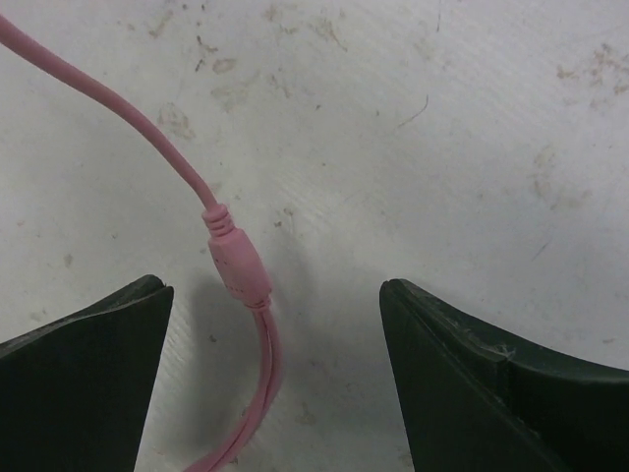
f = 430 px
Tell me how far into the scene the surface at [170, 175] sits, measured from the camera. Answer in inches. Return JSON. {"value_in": 7}
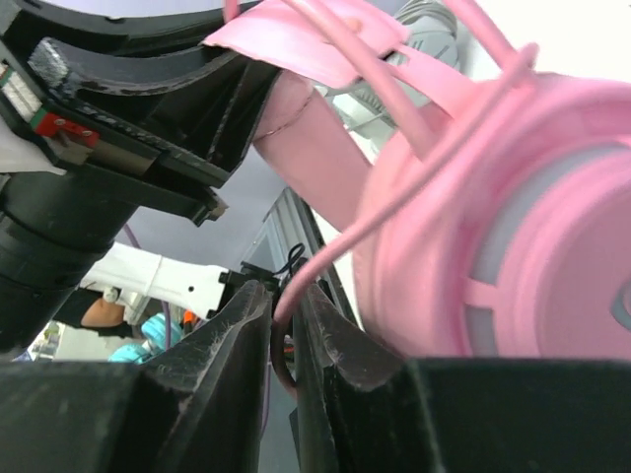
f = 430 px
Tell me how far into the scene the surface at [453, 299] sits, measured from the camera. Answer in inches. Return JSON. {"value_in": 4}
